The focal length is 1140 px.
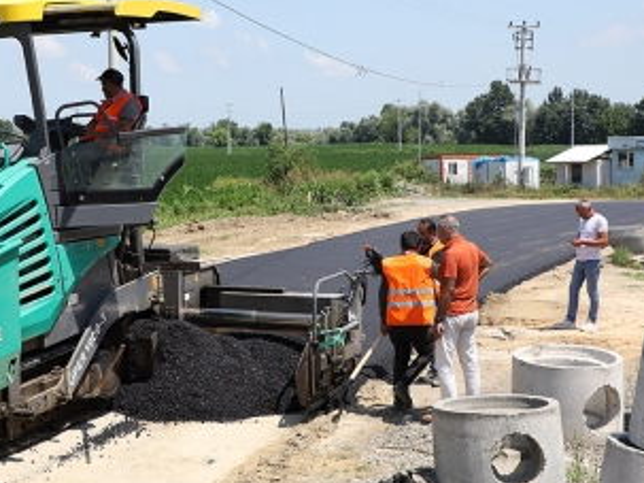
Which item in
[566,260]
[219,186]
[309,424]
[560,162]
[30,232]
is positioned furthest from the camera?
[560,162]

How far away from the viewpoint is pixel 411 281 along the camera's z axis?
854 cm

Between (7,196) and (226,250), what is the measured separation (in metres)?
14.9

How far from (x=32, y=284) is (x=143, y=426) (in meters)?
1.62

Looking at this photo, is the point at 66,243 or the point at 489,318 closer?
the point at 66,243

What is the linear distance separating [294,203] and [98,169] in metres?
25.5

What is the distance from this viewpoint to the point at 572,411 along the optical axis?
7.69 metres

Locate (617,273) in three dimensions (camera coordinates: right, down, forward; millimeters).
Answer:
(4653, 493, 18722)

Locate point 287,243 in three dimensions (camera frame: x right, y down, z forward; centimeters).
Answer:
(-69, 4, 2289)

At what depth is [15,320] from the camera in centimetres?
653

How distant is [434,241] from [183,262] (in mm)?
2161

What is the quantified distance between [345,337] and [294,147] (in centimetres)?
3092

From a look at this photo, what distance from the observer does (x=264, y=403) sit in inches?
340

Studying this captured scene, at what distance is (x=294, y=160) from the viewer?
38.5 m

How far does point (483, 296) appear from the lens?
15563 millimetres

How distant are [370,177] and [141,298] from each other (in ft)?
119

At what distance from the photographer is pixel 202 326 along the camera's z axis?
9.17 metres

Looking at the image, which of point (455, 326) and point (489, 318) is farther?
point (489, 318)

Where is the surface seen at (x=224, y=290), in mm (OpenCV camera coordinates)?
(-817, 409, 9547)

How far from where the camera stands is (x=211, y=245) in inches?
882

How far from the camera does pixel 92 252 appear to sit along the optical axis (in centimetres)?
773

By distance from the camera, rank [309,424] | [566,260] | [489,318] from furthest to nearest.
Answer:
[566,260], [489,318], [309,424]

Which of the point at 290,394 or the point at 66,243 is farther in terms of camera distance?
the point at 290,394
